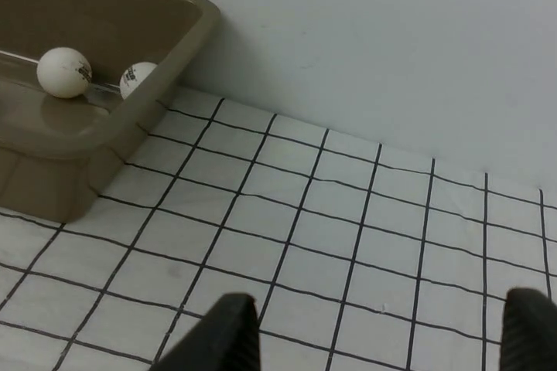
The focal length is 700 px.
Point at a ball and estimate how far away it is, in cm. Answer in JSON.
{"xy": [63, 72], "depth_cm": 53.9}
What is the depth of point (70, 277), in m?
0.430
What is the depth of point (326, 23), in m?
0.555
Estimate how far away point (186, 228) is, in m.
0.482
